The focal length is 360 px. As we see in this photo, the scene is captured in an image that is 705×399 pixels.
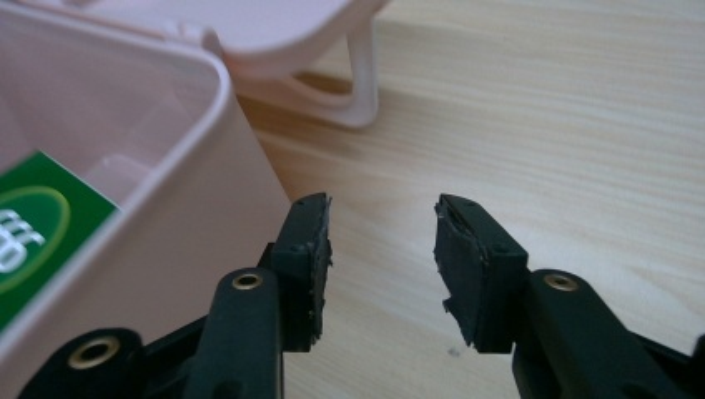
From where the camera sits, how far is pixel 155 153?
0.247 metres

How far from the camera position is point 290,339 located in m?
0.080

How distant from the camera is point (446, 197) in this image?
0.104 meters

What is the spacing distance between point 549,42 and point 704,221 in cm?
16.5

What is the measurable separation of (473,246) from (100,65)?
7.54 inches

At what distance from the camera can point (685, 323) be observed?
0.171m

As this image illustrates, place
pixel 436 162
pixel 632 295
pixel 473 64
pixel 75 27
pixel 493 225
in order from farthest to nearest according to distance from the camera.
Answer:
pixel 473 64 > pixel 436 162 > pixel 632 295 > pixel 75 27 > pixel 493 225

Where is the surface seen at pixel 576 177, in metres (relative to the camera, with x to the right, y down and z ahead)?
(0.138, -0.014, 0.219)

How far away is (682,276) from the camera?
0.182 metres

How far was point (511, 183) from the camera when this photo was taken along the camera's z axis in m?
0.224

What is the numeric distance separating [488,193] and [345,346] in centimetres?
12.4

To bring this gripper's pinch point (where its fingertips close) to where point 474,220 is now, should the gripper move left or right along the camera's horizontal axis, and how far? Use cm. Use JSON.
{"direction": "right", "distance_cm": 2.1}

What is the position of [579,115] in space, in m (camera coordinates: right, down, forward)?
(0.154, -0.057, 0.242)

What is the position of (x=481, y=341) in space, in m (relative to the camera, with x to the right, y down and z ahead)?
(0.028, 0.031, 0.078)

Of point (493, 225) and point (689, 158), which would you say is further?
point (689, 158)

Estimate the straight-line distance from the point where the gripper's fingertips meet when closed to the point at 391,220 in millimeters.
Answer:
112

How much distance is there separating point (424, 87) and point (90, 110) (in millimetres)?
230

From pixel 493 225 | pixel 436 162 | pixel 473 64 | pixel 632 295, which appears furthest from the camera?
pixel 473 64

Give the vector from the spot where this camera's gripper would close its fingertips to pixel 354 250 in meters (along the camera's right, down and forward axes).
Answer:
(-0.007, 0.022, 0.103)

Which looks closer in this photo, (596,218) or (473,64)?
(596,218)

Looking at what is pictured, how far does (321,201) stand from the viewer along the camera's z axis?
10.0 cm

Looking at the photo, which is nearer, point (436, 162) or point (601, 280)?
point (601, 280)

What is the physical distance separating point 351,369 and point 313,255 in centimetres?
12.9

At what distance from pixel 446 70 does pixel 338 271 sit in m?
0.181

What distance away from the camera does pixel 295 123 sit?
27.8cm

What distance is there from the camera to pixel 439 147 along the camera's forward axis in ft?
0.807

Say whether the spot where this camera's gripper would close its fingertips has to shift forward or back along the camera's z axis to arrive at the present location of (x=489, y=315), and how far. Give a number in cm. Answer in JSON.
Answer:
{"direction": "back", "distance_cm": 3.7}
